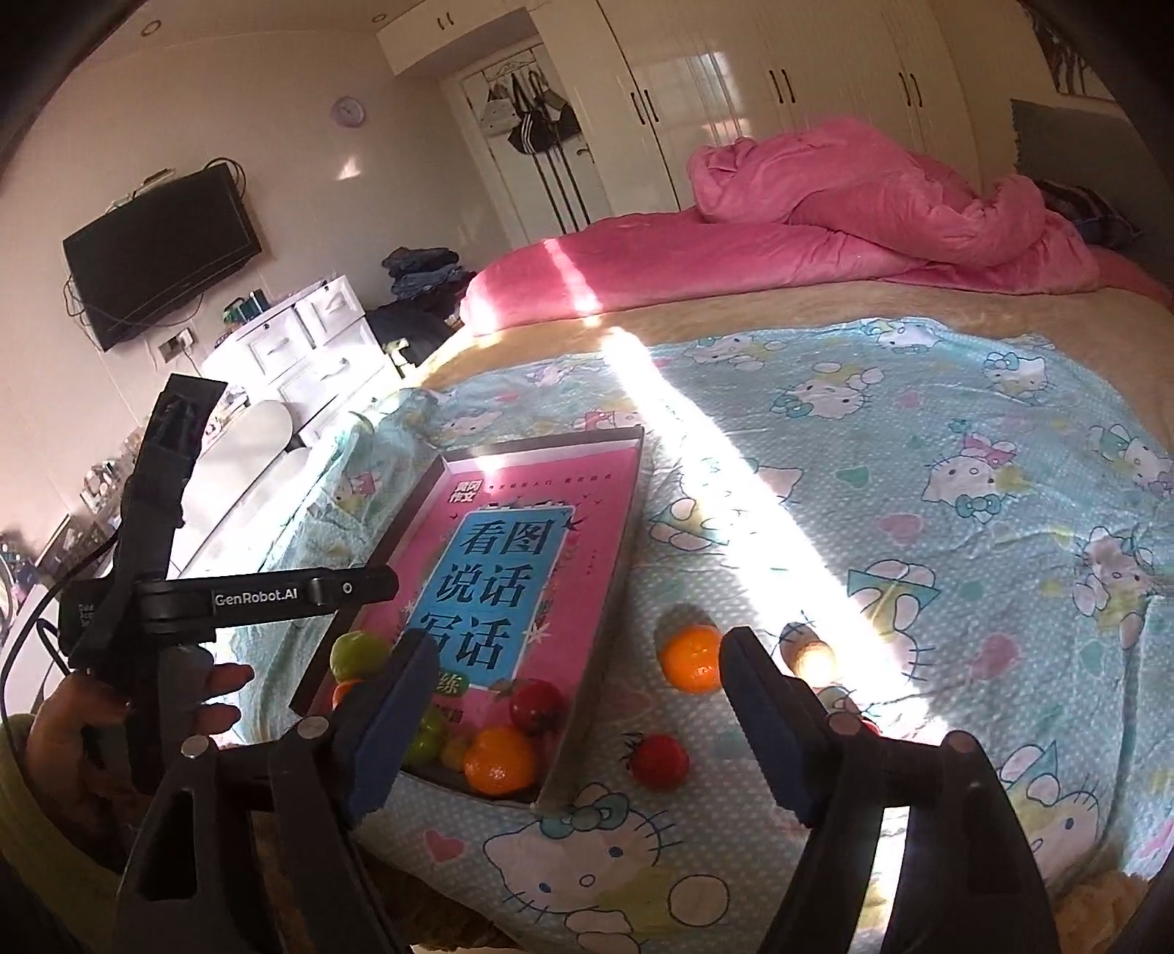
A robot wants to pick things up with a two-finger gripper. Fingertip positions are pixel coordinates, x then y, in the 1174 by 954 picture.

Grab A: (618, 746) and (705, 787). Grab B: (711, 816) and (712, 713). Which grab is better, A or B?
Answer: A

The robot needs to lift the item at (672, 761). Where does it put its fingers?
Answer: [[621, 792], [700, 738]]

